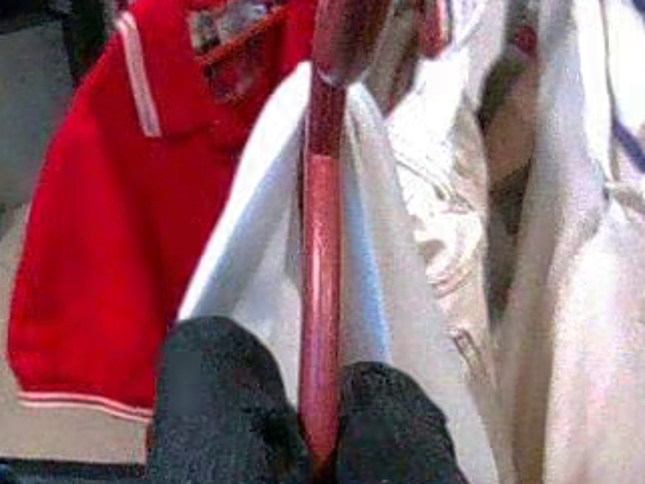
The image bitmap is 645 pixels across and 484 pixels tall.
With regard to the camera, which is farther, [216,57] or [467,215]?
[216,57]

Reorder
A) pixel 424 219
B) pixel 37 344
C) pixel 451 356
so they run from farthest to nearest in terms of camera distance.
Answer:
pixel 37 344 > pixel 424 219 > pixel 451 356

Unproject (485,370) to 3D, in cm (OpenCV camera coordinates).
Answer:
(8.2, 6.6, 42.4)

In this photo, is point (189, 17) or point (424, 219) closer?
point (424, 219)

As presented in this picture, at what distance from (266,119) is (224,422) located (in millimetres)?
54

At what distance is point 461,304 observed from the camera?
0.402m

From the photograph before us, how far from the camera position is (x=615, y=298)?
1.390ft

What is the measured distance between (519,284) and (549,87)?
0.375 feet

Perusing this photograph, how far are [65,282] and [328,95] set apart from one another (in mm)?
461

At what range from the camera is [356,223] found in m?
0.107

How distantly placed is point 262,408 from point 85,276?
1.522ft

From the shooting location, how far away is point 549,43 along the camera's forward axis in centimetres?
49.0

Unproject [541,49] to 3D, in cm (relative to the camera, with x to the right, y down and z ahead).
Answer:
(12.5, -11.0, 49.8)

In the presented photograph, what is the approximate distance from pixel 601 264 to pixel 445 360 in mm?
332

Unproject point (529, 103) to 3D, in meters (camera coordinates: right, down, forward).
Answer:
(0.122, -0.082, 0.511)

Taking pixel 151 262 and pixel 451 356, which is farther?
pixel 151 262

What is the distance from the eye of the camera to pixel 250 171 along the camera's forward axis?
10.7cm

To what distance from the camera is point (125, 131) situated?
0.504 meters

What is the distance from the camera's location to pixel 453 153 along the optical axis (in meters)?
0.401

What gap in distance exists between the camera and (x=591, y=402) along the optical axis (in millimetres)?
430

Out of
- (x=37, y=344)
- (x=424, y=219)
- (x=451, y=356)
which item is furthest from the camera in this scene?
(x=37, y=344)

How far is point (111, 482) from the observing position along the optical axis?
0.123m
